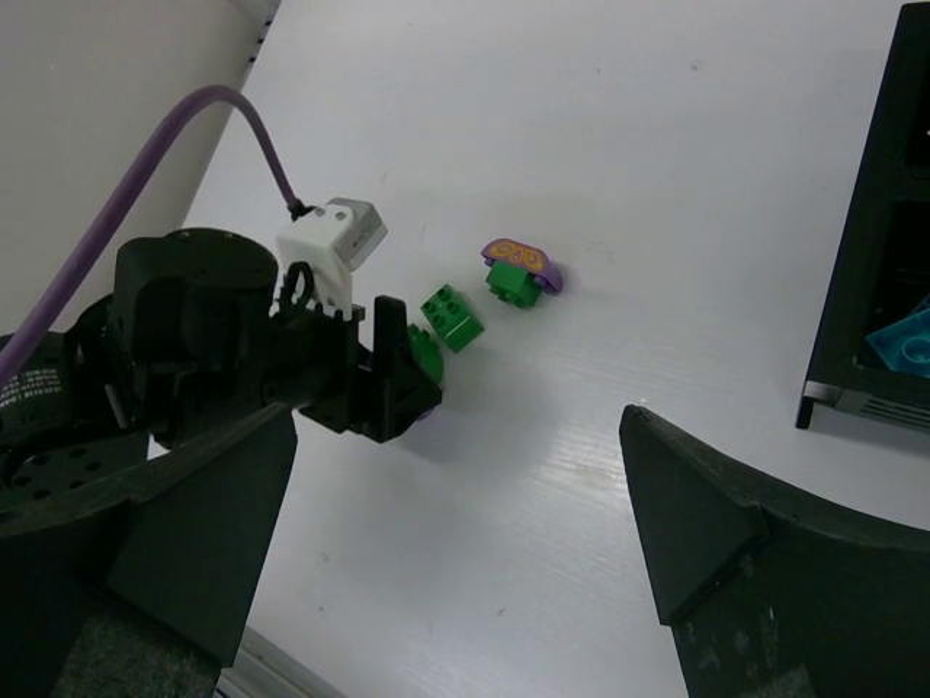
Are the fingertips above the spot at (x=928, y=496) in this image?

Yes.

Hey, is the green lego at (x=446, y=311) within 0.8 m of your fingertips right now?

Yes.

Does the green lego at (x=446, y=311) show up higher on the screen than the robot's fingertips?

Yes.

